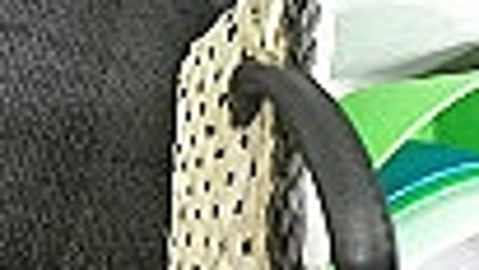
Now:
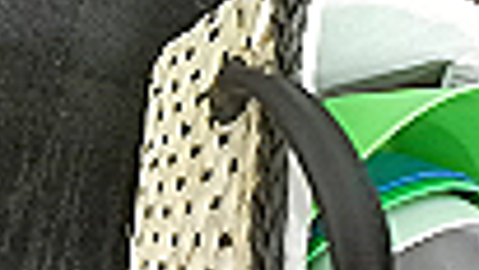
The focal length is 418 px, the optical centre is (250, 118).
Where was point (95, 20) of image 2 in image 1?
[126, 90]
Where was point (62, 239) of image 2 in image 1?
out of view
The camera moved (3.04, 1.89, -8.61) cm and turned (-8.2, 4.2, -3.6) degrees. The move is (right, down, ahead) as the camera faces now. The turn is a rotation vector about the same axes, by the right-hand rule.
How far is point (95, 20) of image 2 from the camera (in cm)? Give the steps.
In image 1: (126, 90)
Lens distortion: small
With the camera's turn undone = (126, 90) rotated by (8.2, -4.2, 3.6) degrees = (93, 18)
Shift in x = 93 - 95 = -2 px, too small to triangulate
Depth by eye: about 36.3 cm
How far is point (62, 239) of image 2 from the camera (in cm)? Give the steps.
In image 1: out of view, so can't triangulate
Depth by eye: about 33.6 cm
